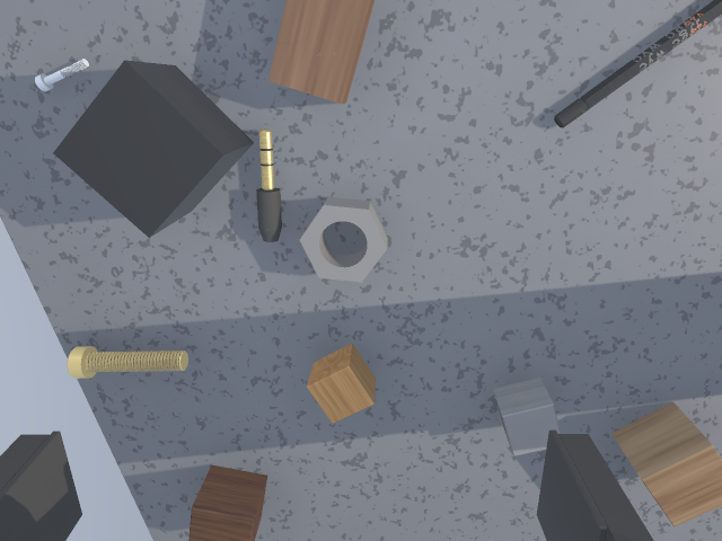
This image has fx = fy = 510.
Next, the distance between the cube at pixel (152,144) and the point at (480,124). Measure in cm. No need to be exact.
Answer: The distance of the cube at pixel (152,144) from the point at (480,124) is about 15 centimetres.
What's the depth to the bolt at pixel (122,361)? Measure in cm. No need to be exact.
Answer: In camera coordinates, the bolt at pixel (122,361) has a depth of 30 centimetres.
Which one's nearer, the cube at pixel (152,144) or the block at pixel (342,383)?
Answer: For the cube at pixel (152,144) versus the block at pixel (342,383), closer to the camera is the cube.
what depth is the nut at pixel (339,262) at
Measure in cm. No need to be exact.
Answer: Relative to the camera, the nut at pixel (339,262) sits at a depth of 27 centimetres.
I'm checking: the plug at pixel (269,193) further than 10 centimetres from the camera?
Answer: Yep
Which of the pencil at pixel (640,63) and the point at (185,424) is the camera farther from?
Answer: Comparing how far the pencil at pixel (640,63) and the point at (185,424) are from the camera, the farther is the point at (185,424).
